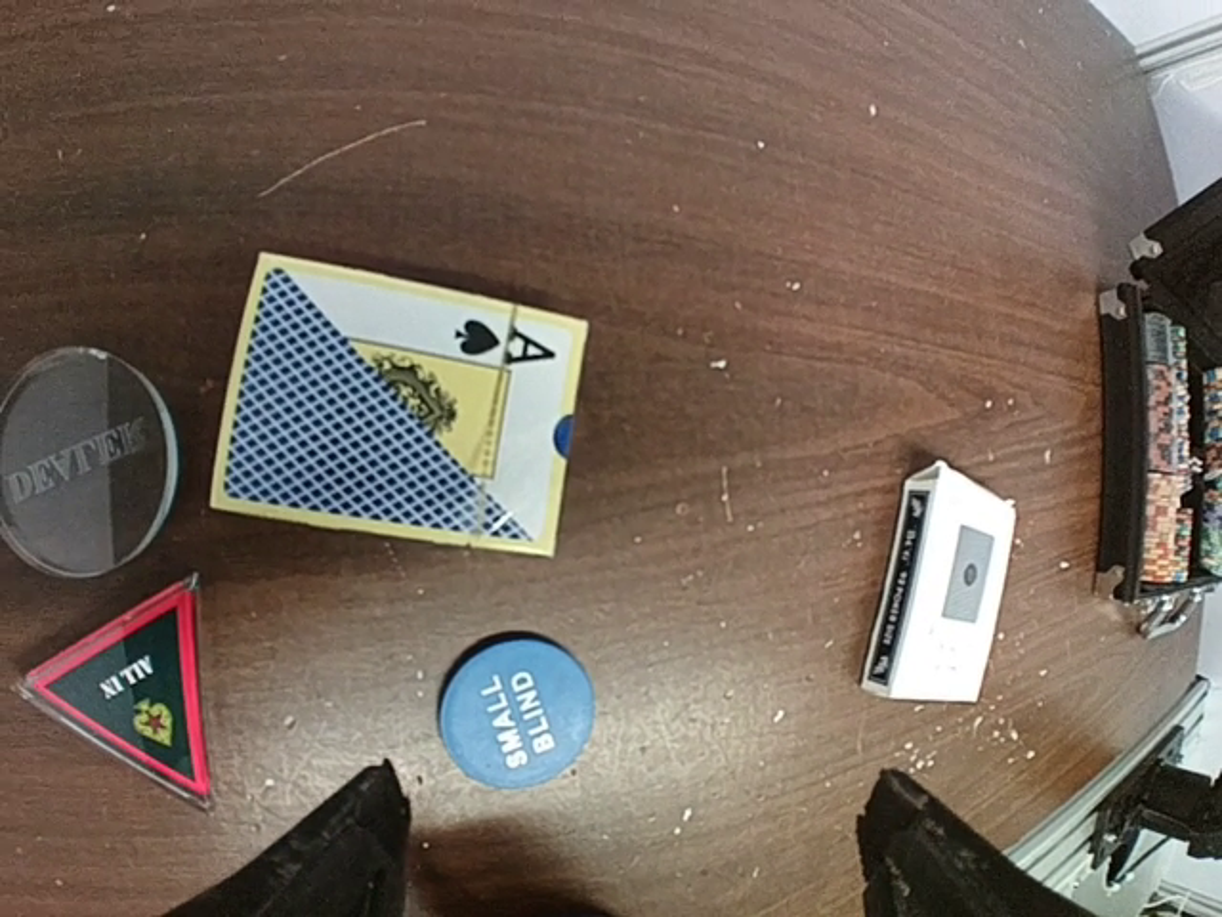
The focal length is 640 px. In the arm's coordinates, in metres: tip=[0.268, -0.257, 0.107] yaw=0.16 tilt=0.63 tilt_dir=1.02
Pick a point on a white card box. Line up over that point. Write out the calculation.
White card box: at (942, 608)
Where the gripper would land: (494, 668)
Error right in the image: about 0.175 m
Error up in the image: about 0.005 m
Image right, in the arm's axes = (cos(yaw), sin(yaw)) = (cos(0.16), sin(0.16)) = (0.987, 0.159)
Image up, in the arm's axes = (-sin(yaw), cos(yaw)) = (-0.159, 0.987)
Move = error right * image right + error up * image up = 0.175 * (0.987, 0.159) + 0.005 * (-0.159, 0.987) = (0.172, 0.033) m
New position = tip + move = (0.268, -0.257) + (0.172, 0.033) = (0.440, -0.224) m
Distance to move = sqrt(0.172^2 + 0.033^2) = 0.175 m
Lined up before the move (within 0.02 m)? 0.175 >= 0.02, so no
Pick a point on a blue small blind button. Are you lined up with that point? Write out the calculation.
Blue small blind button: at (516, 711)
Where the gripper would land: (494, 668)
Error right in the image: about 0.006 m
Error up in the image: about -0.014 m
Image right, in the arm's axes = (cos(yaw), sin(yaw)) = (cos(0.16), sin(0.16)) = (0.987, 0.159)
Image up, in the arm's axes = (-sin(yaw), cos(yaw)) = (-0.159, 0.987)
Move = error right * image right + error up * image up = 0.006 * (0.987, 0.159) + (-0.014) * (-0.159, 0.987) = (0.008, -0.013) m
New position = tip + move = (0.268, -0.257) + (0.008, -0.013) = (0.276, -0.270) m
Distance to move = sqrt(0.008^2 + (-0.013)^2) = 0.015 m
Lined up (within 0.02 m)? 0.015 < 0.02, so yes
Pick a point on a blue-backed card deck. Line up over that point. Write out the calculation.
Blue-backed card deck: at (392, 411)
Where the gripper would land: (494, 668)
Error right in the image: about -0.031 m
Error up in the image: about 0.071 m
Image right, in the arm's axes = (cos(yaw), sin(yaw)) = (cos(0.16), sin(0.16)) = (0.987, 0.159)
Image up, in the arm's axes = (-sin(yaw), cos(yaw)) = (-0.159, 0.987)
Move = error right * image right + error up * image up = -0.031 * (0.987, 0.159) + 0.071 * (-0.159, 0.987) = (-0.042, 0.065) m
New position = tip + move = (0.268, -0.257) + (-0.042, 0.065) = (0.226, -0.192) m
Distance to move = sqrt((-0.042)^2 + 0.065^2) = 0.077 m
Lined up before the move (within 0.02 m)? 0.077 >= 0.02, so no
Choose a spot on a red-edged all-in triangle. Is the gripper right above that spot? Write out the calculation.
Red-edged all-in triangle: at (134, 679)
Where the gripper would land: (494, 668)
Error right in the image: about -0.107 m
Error up in the image: about -0.001 m
Image right, in the arm's axes = (cos(yaw), sin(yaw)) = (cos(0.16), sin(0.16)) = (0.987, 0.159)
Image up, in the arm's axes = (-sin(yaw), cos(yaw)) = (-0.159, 0.987)
Move = error right * image right + error up * image up = -0.107 * (0.987, 0.159) + (-0.001) * (-0.159, 0.987) = (-0.105, -0.018) m
New position = tip + move = (0.268, -0.257) + (-0.105, -0.018) = (0.163, -0.275) m
Distance to move = sqrt((-0.105)^2 + (-0.018)^2) = 0.107 m
Lined up (within 0.02 m)? 0.107 >= 0.02, so no
